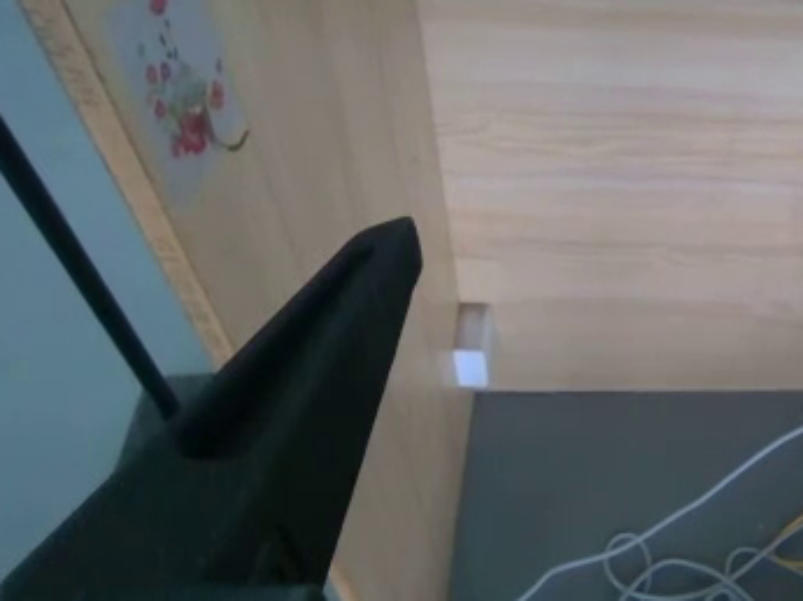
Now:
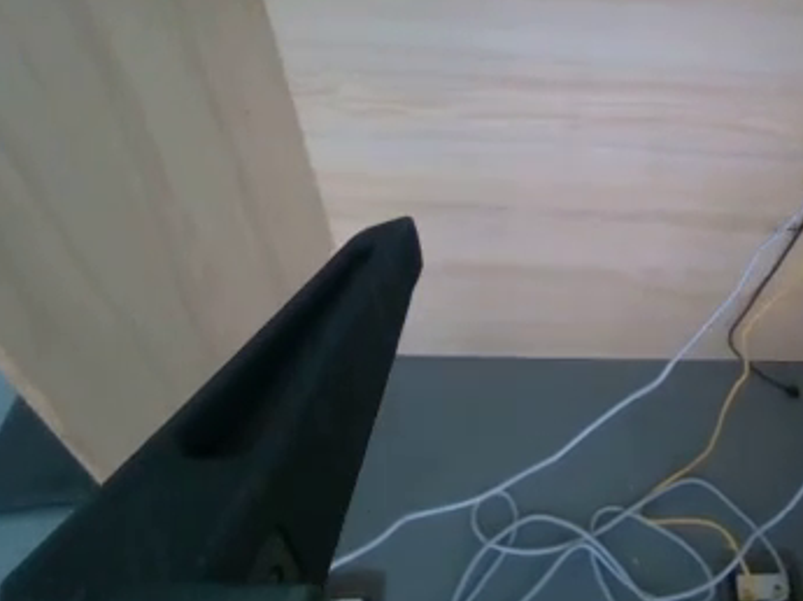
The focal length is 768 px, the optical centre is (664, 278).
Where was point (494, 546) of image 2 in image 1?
[632, 593]
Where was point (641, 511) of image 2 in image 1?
[776, 552]
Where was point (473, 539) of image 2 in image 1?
[610, 586]
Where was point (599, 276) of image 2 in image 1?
[723, 310]
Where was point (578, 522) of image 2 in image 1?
[713, 566]
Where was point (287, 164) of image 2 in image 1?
[433, 211]
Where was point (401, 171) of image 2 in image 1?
[538, 212]
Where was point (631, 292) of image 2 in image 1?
[753, 325]
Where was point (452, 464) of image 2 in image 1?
[578, 511]
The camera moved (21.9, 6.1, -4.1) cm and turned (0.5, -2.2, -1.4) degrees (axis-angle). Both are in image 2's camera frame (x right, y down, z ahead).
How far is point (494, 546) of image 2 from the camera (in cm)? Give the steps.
Same point in image 1: (632, 593)
Lens distortion: small
Without the rotation = (632, 593) rotated by (-0.5, 2.2, 1.4) degrees = (654, 600)
Disparity in x = 654 - 494 = 160 px
Pixels from centre = 654 - 664 = -10 px
Depth = (focal length * move right - pixels from centre * move ahead) / disparity = (768 * 21.9 - (-10) * (-4.1)) / 160 = (16819.2 - 41) / 160 = 16778.2 / 160 = 104.9 cm
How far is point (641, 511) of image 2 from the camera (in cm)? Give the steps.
Same point in image 1: (776, 552)
Lens distortion: small
Without the rotation = (776, 552) rotated by (-0.5, 2.2, 1.4) degrees = (800, 564)
Disparity in x = 800 - 641 = 159 px
Pixels from centre = 800 - 664 = 136 px
Depth = (focal length * move right - pixels from centre * move ahead) / disparity = (768 * 21.9 - 136 * (-4.1)) / 159 = (16819.2 - (-557.6)) / 159 = 17376.8 / 159 = 109.3 cm
